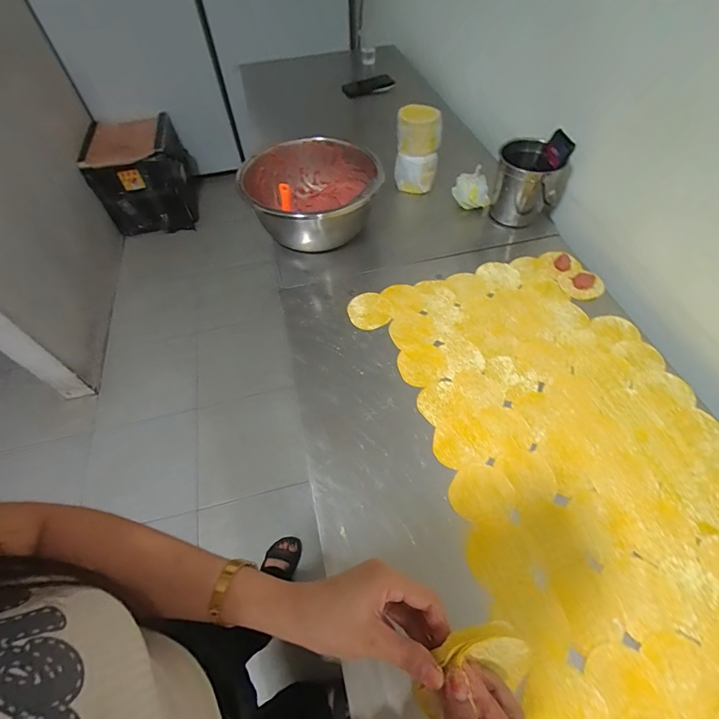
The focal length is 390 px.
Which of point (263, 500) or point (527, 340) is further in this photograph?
point (263, 500)

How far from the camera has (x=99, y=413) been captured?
1518 millimetres

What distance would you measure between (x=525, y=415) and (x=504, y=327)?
0.175 m

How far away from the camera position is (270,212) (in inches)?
28.66

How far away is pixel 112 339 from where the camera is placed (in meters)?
1.775

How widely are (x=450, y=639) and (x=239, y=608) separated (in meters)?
0.157

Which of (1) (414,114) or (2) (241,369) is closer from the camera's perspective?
(1) (414,114)

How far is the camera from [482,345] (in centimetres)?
66.3

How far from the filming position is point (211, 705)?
0.298m

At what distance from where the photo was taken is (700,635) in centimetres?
42.8

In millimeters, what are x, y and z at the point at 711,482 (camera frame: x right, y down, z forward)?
(475, 166, 520)

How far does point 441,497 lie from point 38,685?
0.446 m

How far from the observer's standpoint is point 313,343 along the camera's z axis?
0.672 m

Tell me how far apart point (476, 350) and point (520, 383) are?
0.293 feet

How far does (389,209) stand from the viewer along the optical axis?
3.027 ft

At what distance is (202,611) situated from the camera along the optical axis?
0.973 ft

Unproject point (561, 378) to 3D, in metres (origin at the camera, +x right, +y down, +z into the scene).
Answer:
(0.326, 0.030, 0.622)

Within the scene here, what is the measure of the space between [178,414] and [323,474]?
118.2 cm

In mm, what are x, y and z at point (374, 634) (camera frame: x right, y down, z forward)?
(11, 197, 276)

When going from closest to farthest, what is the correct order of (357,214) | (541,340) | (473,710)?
1. (473,710)
2. (541,340)
3. (357,214)

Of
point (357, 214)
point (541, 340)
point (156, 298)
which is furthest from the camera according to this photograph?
point (156, 298)

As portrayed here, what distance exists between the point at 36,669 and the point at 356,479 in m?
0.411

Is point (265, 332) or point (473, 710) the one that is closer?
point (473, 710)
